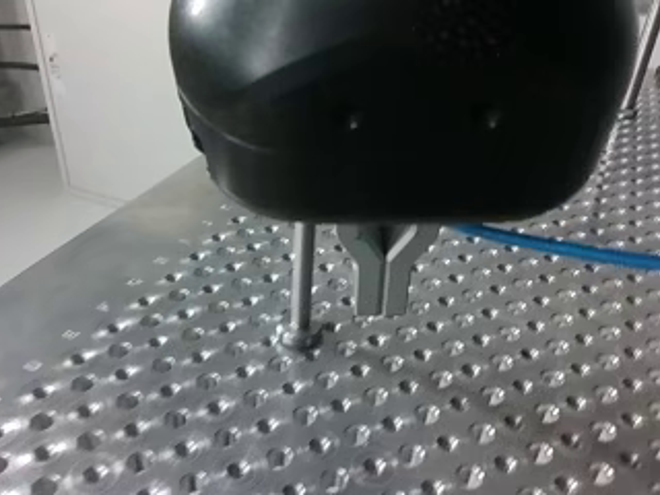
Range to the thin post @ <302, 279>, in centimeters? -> Around 24.4 cm.
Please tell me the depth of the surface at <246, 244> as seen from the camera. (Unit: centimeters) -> Maybe 31.9 cm.
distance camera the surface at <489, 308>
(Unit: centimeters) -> 28.4 cm from the camera.
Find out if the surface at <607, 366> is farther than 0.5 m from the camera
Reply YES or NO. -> NO
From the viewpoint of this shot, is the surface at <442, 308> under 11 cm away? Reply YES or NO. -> NO
